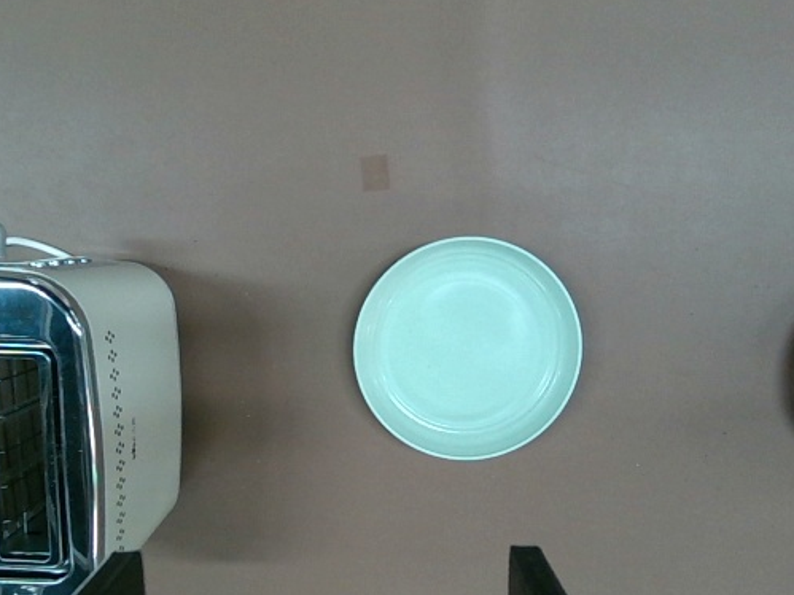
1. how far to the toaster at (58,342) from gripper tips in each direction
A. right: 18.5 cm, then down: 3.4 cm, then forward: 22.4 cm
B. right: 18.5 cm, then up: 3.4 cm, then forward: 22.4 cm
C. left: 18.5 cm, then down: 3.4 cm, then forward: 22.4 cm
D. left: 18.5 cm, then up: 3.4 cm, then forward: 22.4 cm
D
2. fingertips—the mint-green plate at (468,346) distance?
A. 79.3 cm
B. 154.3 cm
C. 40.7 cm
C
